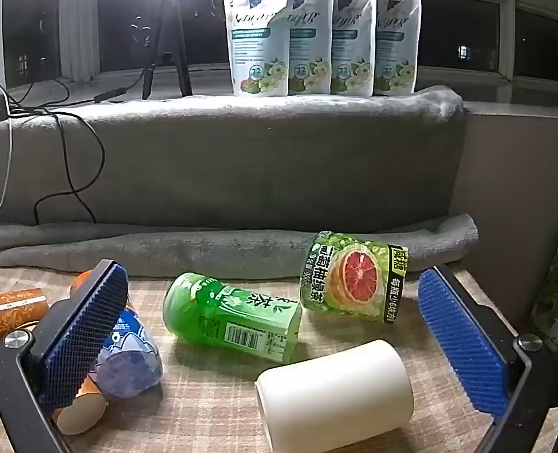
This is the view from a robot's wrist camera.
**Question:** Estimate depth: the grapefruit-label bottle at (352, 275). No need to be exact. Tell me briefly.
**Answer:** Roughly 317mm from the viewpoint.

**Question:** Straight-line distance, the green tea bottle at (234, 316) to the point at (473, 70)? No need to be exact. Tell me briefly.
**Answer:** Approximately 1304mm.

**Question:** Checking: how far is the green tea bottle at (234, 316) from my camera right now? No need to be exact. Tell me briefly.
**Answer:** Estimated at 292mm.

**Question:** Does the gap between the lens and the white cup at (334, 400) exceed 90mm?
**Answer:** Yep.

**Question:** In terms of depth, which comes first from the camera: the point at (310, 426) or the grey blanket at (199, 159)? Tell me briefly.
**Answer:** The point at (310, 426) is closer.

